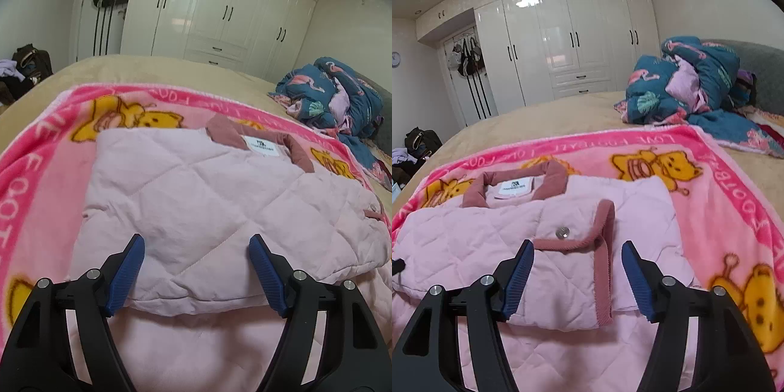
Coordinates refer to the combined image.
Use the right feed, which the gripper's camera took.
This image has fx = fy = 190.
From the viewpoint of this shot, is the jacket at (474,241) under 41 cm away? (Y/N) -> Y
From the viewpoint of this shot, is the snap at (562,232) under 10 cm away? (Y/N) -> N
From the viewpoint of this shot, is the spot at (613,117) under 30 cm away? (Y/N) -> N
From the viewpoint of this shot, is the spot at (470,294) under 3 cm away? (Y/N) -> N
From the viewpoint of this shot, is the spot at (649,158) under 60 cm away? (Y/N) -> Y
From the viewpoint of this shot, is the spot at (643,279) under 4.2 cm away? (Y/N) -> N
